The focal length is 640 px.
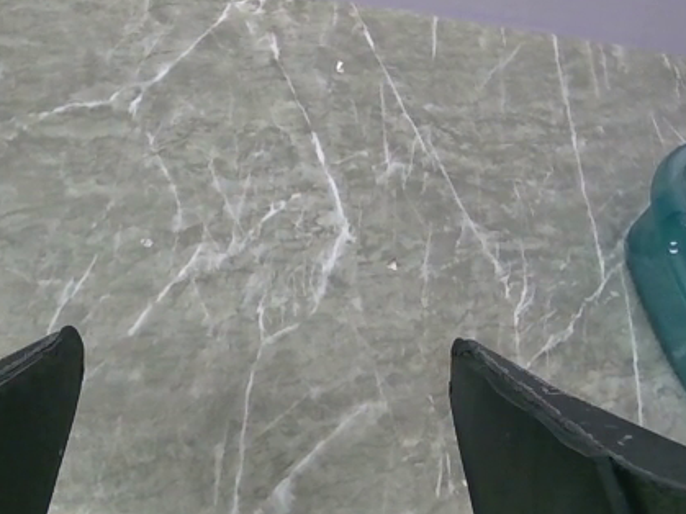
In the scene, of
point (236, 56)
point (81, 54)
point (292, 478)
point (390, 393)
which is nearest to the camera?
point (292, 478)

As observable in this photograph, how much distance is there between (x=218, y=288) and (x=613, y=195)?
0.393 meters

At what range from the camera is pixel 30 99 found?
17.07 inches

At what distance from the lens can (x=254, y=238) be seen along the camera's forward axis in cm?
44.3

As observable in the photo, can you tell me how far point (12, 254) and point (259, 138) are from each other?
0.662ft

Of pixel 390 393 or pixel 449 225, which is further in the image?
pixel 449 225

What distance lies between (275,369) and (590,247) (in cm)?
31.1

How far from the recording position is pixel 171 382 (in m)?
0.371

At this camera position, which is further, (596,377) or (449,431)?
(596,377)

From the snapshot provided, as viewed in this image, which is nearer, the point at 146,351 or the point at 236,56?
the point at 146,351

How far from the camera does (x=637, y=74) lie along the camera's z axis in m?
0.743

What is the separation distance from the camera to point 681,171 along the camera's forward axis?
51.9cm

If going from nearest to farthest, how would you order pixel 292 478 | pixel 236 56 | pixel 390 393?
pixel 292 478, pixel 390 393, pixel 236 56

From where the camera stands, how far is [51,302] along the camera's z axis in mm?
368

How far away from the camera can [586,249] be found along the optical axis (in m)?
0.563

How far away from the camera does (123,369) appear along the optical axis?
364 millimetres

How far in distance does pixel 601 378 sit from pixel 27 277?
41.1 cm

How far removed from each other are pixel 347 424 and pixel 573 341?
8.12 inches

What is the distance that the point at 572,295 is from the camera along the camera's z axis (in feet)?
1.731

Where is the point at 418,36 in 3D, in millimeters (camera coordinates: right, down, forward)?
(72, -213, 632)

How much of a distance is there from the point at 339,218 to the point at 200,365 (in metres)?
0.160

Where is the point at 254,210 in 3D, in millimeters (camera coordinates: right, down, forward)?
(-63, -33, 456)

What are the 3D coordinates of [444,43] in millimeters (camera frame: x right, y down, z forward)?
(98, -209, 642)
